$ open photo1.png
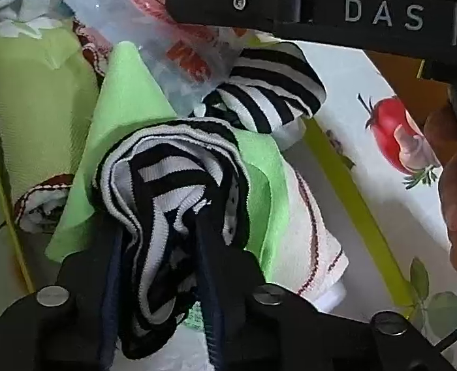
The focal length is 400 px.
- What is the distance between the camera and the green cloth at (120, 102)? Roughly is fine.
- roughly 12 centimetres
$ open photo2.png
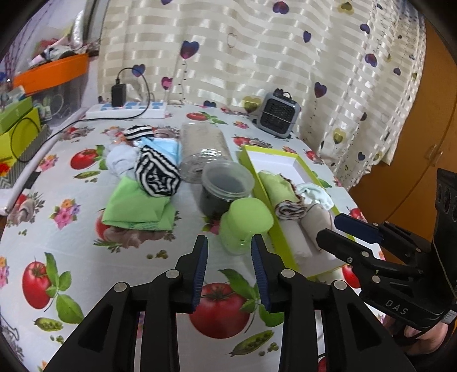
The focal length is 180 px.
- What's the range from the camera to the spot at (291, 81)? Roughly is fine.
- roughly 54 centimetres
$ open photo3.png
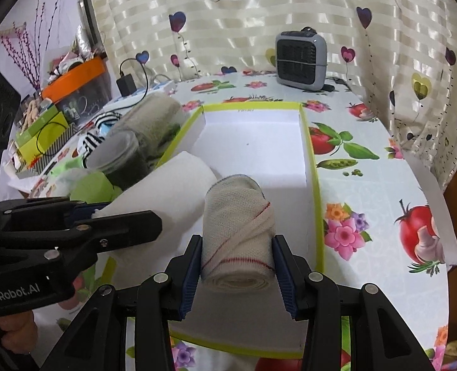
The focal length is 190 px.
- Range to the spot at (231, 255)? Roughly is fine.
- roughly 9 centimetres
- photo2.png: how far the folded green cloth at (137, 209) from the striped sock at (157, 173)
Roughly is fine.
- roughly 6 centimetres
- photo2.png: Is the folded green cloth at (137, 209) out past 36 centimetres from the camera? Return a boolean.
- false
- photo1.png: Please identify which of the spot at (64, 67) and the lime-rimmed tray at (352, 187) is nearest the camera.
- the spot at (64, 67)
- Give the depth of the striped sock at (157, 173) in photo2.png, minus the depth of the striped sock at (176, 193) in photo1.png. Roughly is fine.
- 14 centimetres
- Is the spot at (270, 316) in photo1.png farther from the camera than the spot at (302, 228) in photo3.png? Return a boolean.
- false
